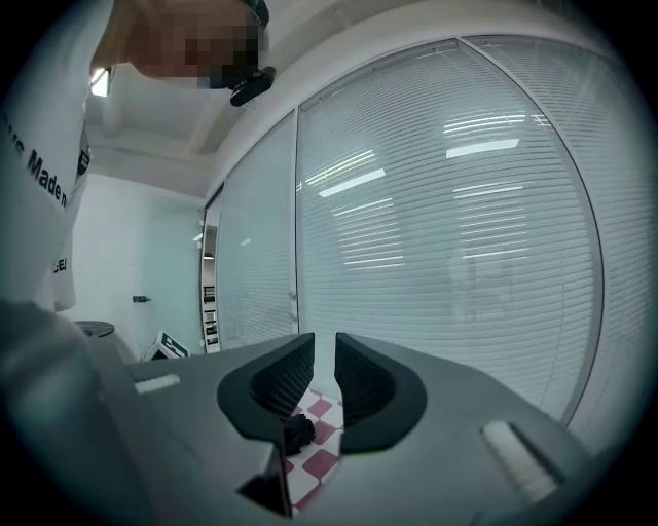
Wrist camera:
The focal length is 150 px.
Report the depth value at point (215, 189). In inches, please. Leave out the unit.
72.2
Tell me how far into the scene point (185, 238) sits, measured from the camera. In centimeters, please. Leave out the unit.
201.6
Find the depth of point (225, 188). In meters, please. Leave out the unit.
1.574
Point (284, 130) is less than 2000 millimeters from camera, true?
Yes.
